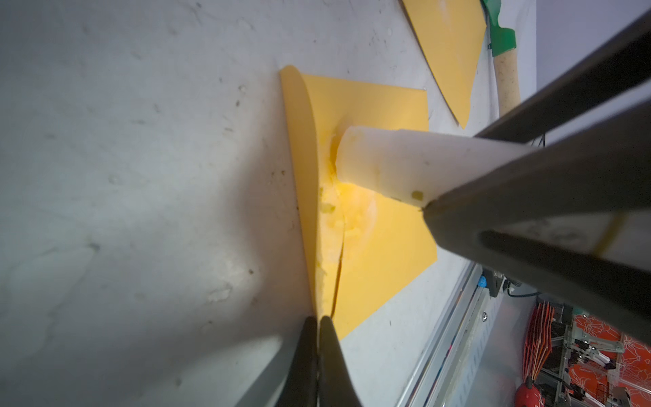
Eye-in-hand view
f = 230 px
1. How far from the wooden handle seen at (507, 80) is the glue stick seen at (405, 162)? No need to be exact.
I'd say 0.23 metres.
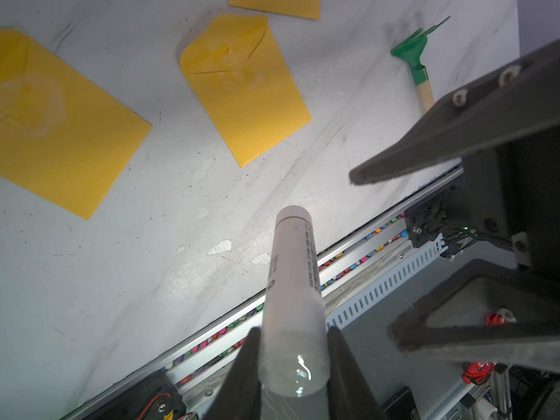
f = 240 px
2. How far from the glue stick seen at (295, 284) is the wooden handle seen at (425, 95)? No need to be exact.
I'd say 0.37 metres.
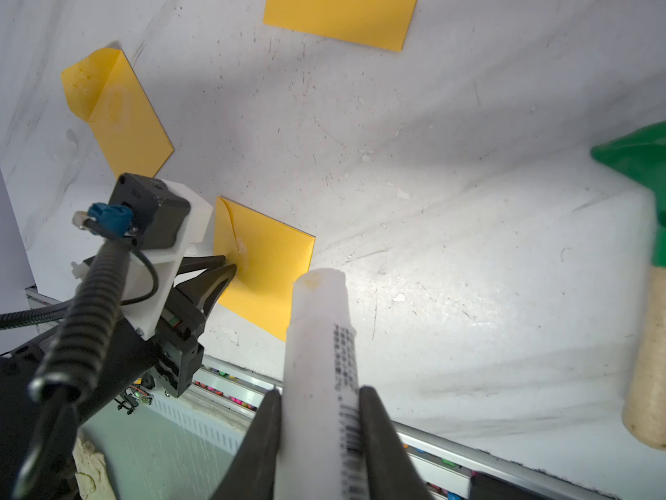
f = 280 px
3. How far from the surface at (237, 413) is the glue stick seen at (320, 346)? No need to be exact.
I'd say 0.33 metres.
